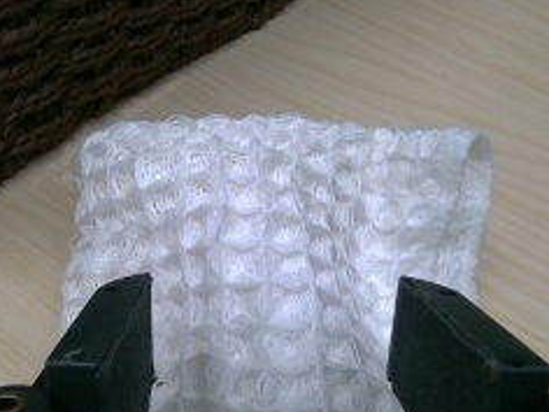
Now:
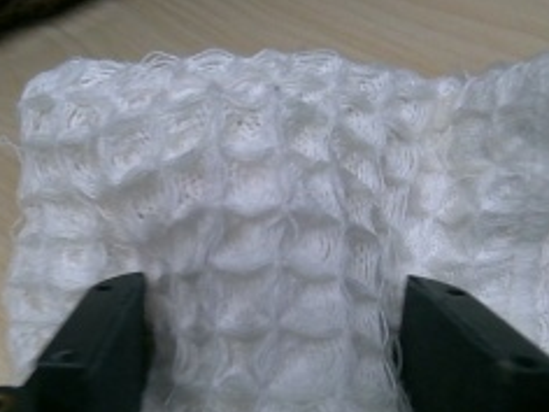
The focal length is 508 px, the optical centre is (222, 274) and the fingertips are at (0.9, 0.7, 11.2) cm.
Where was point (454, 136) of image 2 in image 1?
[388, 169]
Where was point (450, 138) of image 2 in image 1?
[384, 170]
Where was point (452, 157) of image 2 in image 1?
[385, 183]
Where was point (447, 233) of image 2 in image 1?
[380, 237]
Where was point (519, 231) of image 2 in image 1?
[427, 240]
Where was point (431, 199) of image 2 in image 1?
[371, 210]
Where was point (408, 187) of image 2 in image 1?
[354, 201]
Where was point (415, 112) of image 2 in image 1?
[357, 151]
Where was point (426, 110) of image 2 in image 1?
[366, 149]
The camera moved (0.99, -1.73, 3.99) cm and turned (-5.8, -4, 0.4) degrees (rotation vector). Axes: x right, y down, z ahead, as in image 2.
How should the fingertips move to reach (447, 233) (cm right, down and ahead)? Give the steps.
Match in image 1: (380, 237)
Lens distortion: small
Corrected for the turn = (380, 237) rotated by (5.8, 4, -0.4) degrees = (422, 182)
Parallax in y = 182 − 233 = -51 px
Pixels from centre = 182 − 274 = -92 px
Depth = (focal length × move down − pixels from centre × move ahead) ÷ parallax = (508 × (-1.73) − (-92) × 3.99) ÷ (-51) = (-878.84 − (-367.08)) ÷ (-51) = -511.76 ÷ (-51) = 10.0 cm
Right of the camera = (x − centre x) × depth ÷ focal length = (447 − 222) × 10.0 ÷ 508 = 4.4 cm
Down from the camera = (y − centre y) × depth ÷ focal length = (233 − 274) × 10.0 ÷ 508 = -0.8 cm
Offset = (right, down, depth) − fingertips = (4.4, -0.8, 10.0) − (0.9, 0.7, 11.2) = (3.5, -1.5, -1.2) cm
Would closing now pinch that exact spot? maybe
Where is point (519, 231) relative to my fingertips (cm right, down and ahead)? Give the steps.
Match in image 1: (427, 240)
Lens distortion: small
Corrected for the turn = (427, 240) rotated by (5.8, 4, -0.4) degrees = (472, 184)
Parallax in x = 472 − 519 = -47 px
Pixels from centre = 472 − 222 = 250 px
Depth = (focal length × move right − pixels from centre × move ahead) ÷ parallax = (508 × 0.99 − 250 × 3.99) ÷ (-47) = (502.92 − 997.5) ÷ (-47) = -494.58 ÷ (-47) = 10.5 cm
Right of the camera = (x − centre x) × depth ÷ focal length = (519 − 222) × 10.5 ÷ 508 = 6.1 cm
Down from the camera = (y − centre y) × depth ÷ focal length = (231 − 274) × 10.5 ÷ 508 = -0.9 cm
Offset = (right, down, depth) − fingertips = (6.1, -0.9, 10.5) − (0.9, 0.7, 11.2) = (5.2, -1.6, -0.7) cm
Would closing now pinch that exact spot? no
